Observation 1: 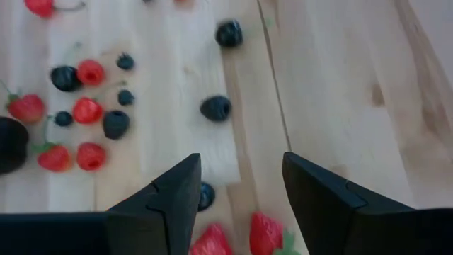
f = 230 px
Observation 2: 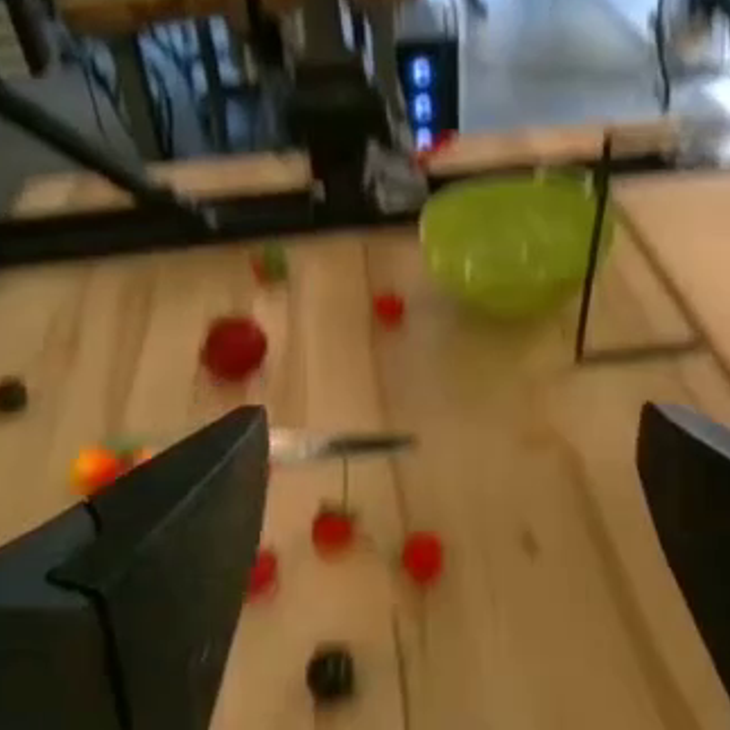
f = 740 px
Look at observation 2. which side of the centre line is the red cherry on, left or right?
Left.
